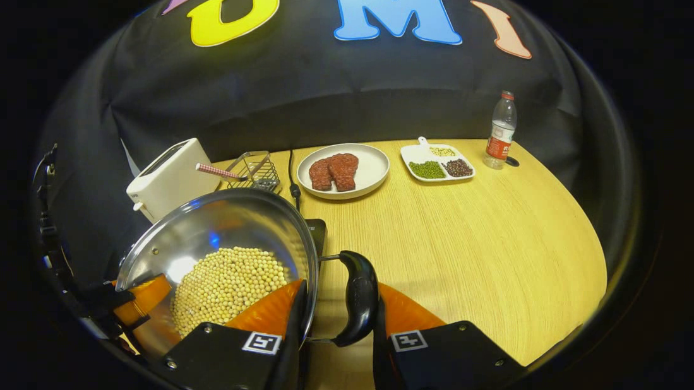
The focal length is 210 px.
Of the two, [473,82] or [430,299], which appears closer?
[430,299]

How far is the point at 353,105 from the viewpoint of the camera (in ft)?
1.615

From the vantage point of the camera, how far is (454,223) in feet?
1.006

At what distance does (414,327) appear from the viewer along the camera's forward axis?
0.234 ft

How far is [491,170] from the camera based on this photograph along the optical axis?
0.408 meters

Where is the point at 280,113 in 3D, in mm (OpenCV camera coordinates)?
(-181, -258, 504)

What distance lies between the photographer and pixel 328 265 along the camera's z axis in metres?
0.276

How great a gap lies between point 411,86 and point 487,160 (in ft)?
0.940

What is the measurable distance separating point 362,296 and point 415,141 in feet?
1.795

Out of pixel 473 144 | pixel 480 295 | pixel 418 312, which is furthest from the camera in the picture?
pixel 473 144

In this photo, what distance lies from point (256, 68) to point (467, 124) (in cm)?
61.8

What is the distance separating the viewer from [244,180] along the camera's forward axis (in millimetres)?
350

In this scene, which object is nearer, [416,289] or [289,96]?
[416,289]

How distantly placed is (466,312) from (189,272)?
35.1 centimetres

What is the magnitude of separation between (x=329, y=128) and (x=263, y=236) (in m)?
0.436

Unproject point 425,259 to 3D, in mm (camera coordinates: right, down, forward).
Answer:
(113, 103, 263)

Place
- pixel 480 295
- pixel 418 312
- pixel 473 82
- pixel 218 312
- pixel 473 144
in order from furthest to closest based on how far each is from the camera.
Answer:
pixel 473 144, pixel 473 82, pixel 480 295, pixel 218 312, pixel 418 312

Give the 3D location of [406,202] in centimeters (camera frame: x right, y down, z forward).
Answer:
(10.9, 1.6, 36.2)

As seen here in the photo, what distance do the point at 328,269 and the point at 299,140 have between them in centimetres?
44.0

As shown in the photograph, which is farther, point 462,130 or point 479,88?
point 462,130

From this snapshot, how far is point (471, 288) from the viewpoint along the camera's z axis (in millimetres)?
210

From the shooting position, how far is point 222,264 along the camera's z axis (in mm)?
183

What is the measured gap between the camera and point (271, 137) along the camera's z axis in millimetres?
555
